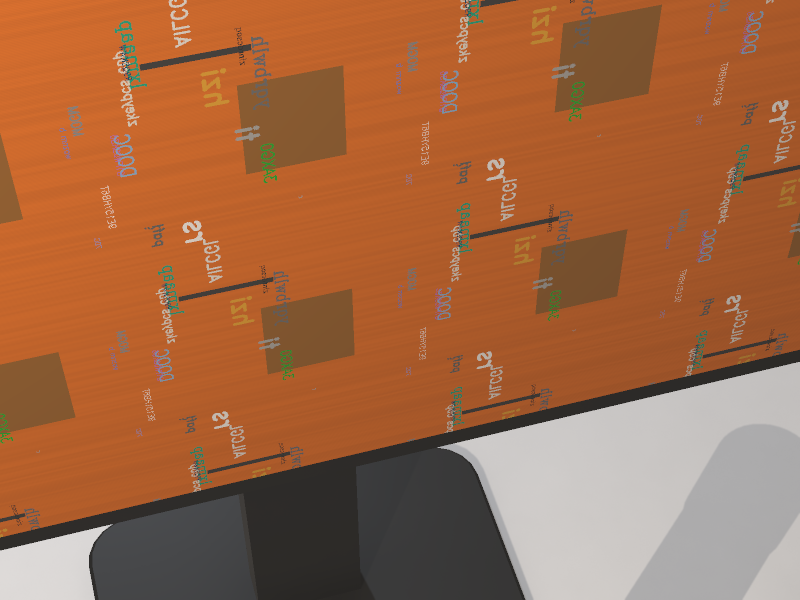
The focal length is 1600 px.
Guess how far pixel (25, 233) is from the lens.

57.9 cm

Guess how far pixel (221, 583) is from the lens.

85.6 cm

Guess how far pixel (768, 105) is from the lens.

63.9 cm

